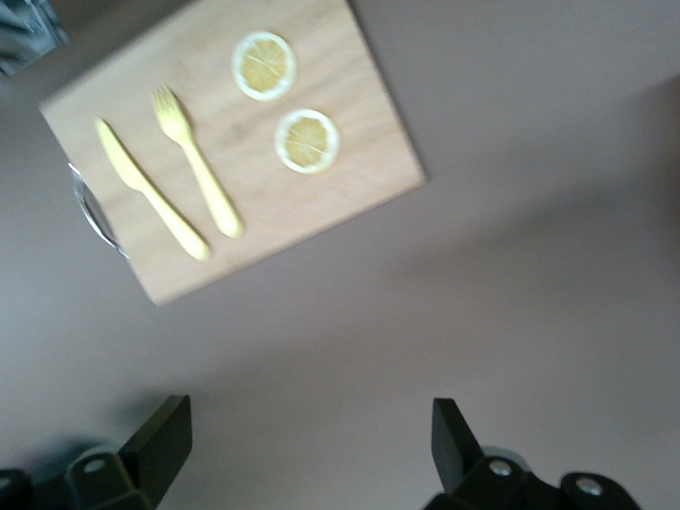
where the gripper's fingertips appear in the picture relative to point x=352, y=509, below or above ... above
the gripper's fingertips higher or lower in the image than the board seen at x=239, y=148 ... lower
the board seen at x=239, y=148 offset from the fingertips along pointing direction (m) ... 0.261
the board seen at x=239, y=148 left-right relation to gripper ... left
